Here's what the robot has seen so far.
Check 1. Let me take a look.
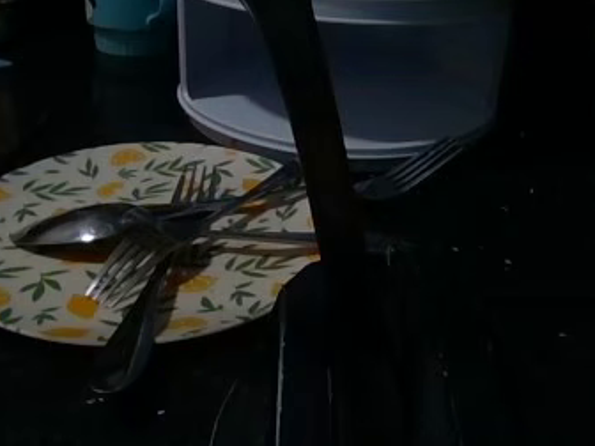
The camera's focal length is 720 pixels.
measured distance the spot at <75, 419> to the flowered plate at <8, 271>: 10.0 centimetres
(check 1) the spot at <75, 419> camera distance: 25.6 centimetres
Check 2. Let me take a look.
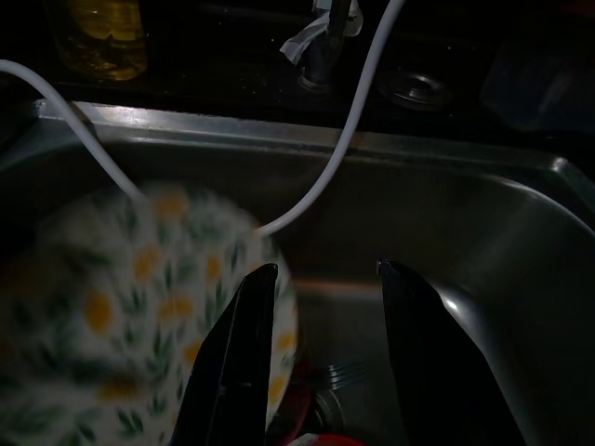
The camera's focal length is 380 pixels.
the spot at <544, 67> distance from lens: 33.9 centimetres
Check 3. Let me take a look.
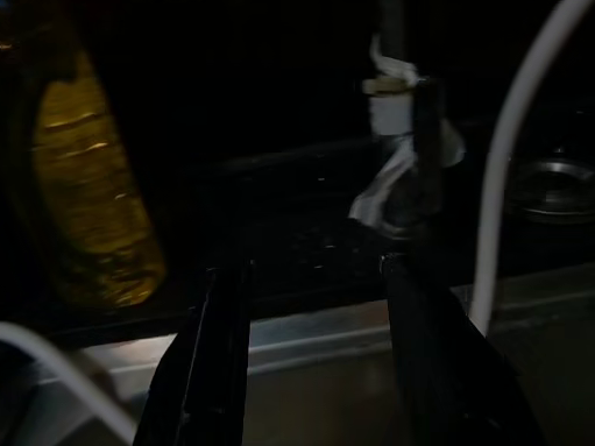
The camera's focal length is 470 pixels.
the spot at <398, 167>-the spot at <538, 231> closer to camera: the spot at <398, 167>
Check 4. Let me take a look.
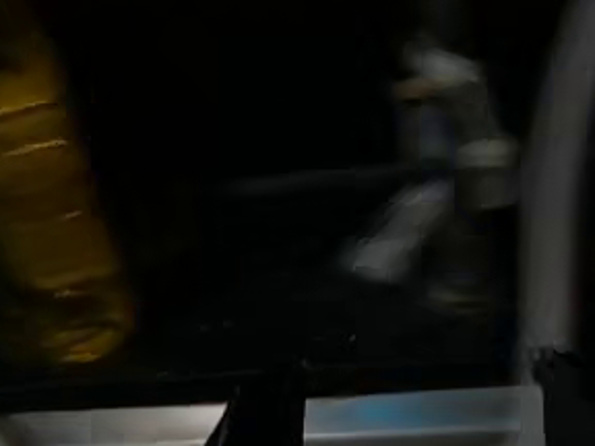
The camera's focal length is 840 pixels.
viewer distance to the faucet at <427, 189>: 31.5 centimetres
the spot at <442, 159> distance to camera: 29.8 centimetres
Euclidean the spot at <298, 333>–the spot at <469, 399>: 8.9 centimetres
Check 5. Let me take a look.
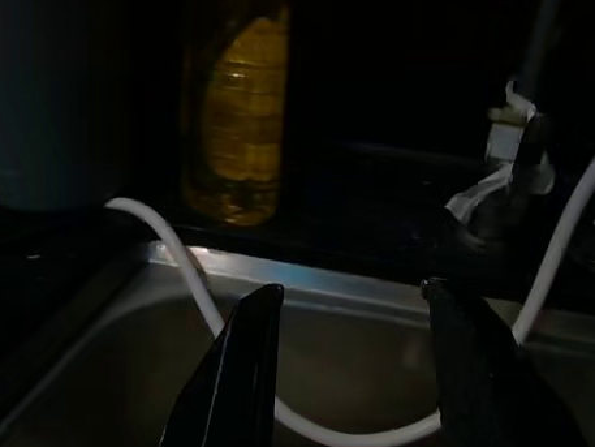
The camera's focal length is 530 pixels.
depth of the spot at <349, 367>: 38.2 centimetres
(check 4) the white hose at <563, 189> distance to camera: 28.4 centimetres
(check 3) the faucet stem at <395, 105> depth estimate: 25.8 centimetres
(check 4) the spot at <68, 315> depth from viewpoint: 40.8 centimetres
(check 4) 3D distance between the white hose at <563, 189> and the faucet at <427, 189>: 5.3 centimetres
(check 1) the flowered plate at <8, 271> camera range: 32.6 centimetres
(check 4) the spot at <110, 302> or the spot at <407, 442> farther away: the spot at <110, 302>
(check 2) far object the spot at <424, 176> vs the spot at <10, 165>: the spot at <424, 176>
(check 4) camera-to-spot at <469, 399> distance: 33.8 centimetres
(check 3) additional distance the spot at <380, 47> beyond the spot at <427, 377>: 17.5 centimetres
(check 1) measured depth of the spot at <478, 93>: 47.5 centimetres
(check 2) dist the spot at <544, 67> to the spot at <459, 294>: 25.3 centimetres
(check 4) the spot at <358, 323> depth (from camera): 38.2 centimetres
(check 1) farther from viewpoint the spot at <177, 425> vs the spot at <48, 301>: the spot at <48, 301>
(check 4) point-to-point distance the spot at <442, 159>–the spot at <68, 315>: 20.9 centimetres
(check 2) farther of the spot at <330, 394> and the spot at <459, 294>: the spot at <459, 294>
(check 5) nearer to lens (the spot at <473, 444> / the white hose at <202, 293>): the spot at <473, 444>
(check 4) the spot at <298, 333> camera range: 38.5 centimetres
